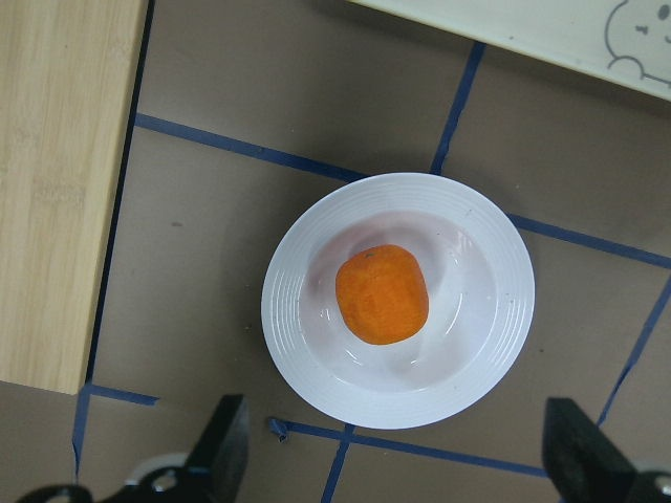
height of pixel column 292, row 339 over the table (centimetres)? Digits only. 3
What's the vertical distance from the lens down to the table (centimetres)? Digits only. 40
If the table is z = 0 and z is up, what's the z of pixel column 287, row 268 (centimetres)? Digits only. 3
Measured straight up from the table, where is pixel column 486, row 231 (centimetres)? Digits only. 3
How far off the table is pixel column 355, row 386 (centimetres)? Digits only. 2
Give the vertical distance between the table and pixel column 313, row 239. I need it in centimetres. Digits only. 3
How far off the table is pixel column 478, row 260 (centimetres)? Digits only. 3
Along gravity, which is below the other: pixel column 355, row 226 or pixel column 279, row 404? pixel column 279, row 404
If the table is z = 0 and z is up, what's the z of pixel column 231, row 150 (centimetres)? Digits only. 0
